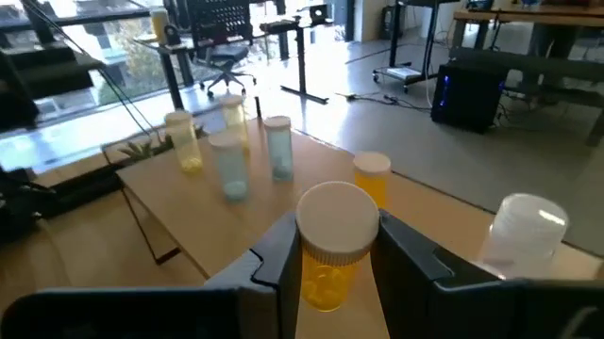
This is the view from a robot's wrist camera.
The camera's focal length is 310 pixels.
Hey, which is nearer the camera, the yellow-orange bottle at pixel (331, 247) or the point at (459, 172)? yellow-orange bottle at pixel (331, 247)
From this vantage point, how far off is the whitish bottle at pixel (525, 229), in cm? 18
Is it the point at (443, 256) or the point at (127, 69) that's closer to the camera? point at (443, 256)
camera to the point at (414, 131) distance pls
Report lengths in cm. 251
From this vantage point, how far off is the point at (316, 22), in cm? 273
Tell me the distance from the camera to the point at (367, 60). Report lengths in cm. 425
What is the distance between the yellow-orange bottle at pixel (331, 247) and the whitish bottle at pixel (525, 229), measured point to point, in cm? 15
